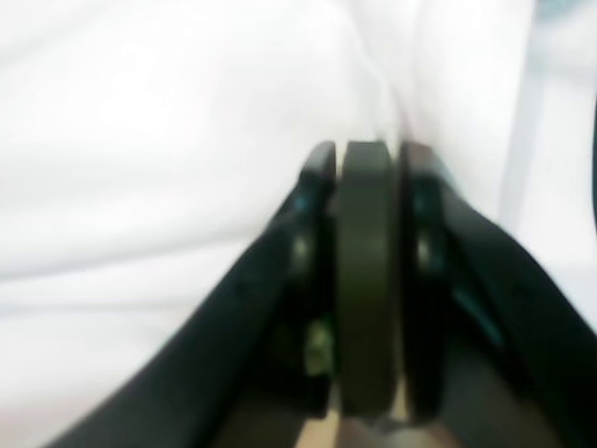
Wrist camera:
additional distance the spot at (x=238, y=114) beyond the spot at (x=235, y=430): 6.8 cm.
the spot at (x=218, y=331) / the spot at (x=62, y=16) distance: 11.0 cm.
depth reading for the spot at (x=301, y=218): 9.4 cm.
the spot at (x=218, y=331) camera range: 7.8 cm.
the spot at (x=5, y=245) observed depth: 15.6 cm.
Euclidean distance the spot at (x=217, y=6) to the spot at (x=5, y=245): 7.3 cm.
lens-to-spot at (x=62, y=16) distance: 15.8 cm.
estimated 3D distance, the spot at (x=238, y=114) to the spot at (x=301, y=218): 5.0 cm.
